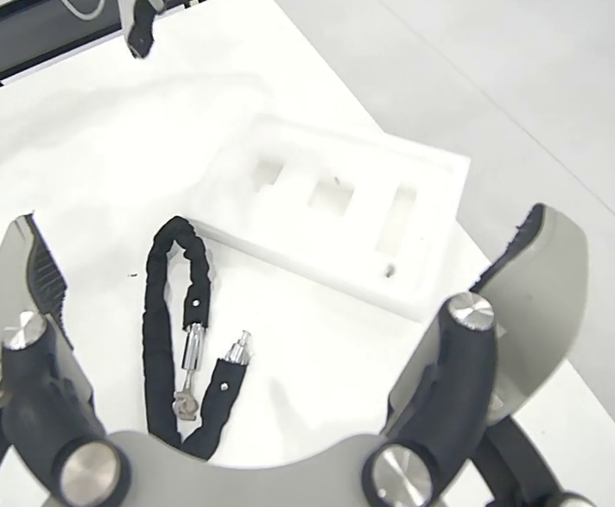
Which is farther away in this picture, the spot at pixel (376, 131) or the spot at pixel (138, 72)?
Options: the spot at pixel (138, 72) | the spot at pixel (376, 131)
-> the spot at pixel (138, 72)
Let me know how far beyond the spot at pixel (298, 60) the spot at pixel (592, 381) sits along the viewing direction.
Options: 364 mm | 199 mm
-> 364 mm
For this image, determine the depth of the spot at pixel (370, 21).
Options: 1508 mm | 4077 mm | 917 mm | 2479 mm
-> 1508 mm
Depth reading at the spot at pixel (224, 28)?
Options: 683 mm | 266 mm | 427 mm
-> 683 mm
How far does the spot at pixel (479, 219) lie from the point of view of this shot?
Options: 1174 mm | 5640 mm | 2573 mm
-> 1174 mm
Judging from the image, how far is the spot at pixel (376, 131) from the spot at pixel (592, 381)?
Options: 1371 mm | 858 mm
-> 858 mm
